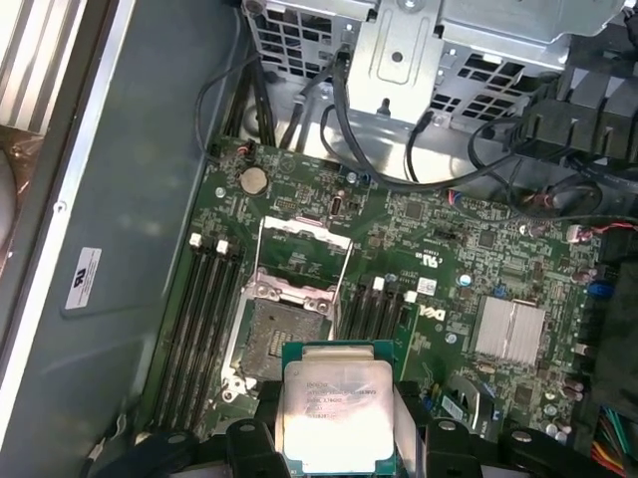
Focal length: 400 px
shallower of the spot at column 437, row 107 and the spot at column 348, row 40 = the spot at column 348, row 40
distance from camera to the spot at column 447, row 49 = 23.3 centimetres
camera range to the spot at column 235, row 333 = 29.3 centimetres
